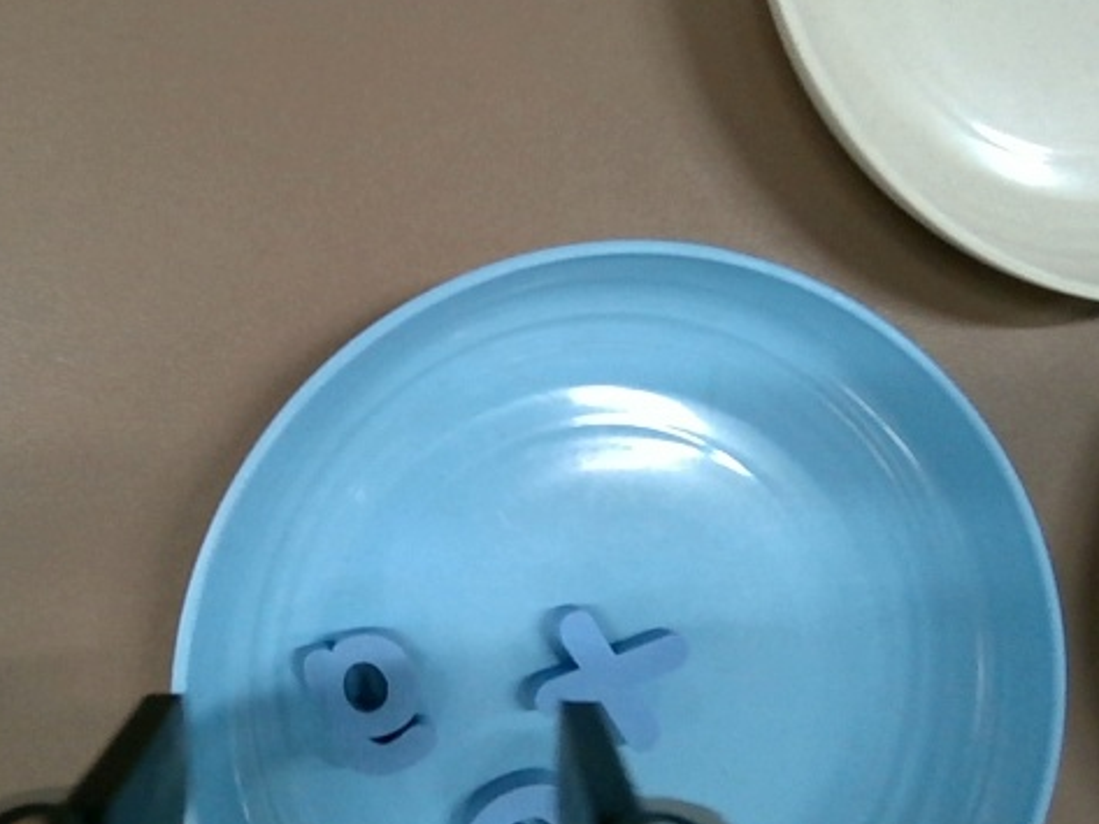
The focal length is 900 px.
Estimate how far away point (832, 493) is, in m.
0.216
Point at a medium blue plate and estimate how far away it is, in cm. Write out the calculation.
Location: (444, 414)
Opposite edges: (179, 628), (1053, 576)
Size in pixels = sqrt((1053 - 179)^2 + (628 - 576)^2) = 876 px
Real size ≈ 19.3 cm
Distance = focal length * real size / size in pixels = 900 * 19.3 / 876 = 19.8 cm
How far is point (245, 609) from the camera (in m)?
0.194
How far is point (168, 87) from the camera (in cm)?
20.7
